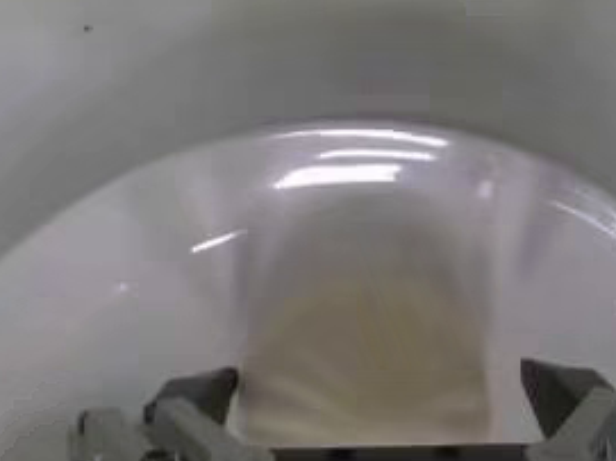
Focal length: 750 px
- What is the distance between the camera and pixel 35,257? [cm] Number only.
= 23.2
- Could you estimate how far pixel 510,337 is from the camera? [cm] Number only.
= 25.6
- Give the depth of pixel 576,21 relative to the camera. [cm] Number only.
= 27.1
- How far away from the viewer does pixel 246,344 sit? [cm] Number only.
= 25.1
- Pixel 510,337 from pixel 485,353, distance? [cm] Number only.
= 1.2
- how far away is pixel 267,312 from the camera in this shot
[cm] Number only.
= 24.7
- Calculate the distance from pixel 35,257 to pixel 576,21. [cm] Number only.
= 20.5
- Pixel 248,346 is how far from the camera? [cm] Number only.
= 25.1
